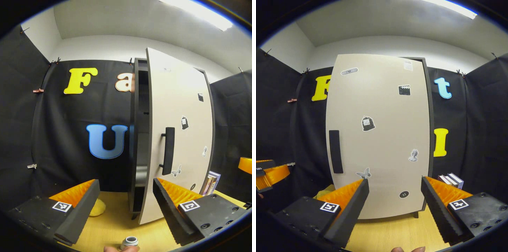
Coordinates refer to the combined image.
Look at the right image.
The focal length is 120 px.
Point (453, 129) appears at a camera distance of 965 millimeters.
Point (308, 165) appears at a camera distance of 764 millimeters.
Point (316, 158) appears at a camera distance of 785 millimeters.
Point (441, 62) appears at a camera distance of 1110 millimeters.
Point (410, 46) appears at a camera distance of 1128 millimeters.
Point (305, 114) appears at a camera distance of 801 millimeters.
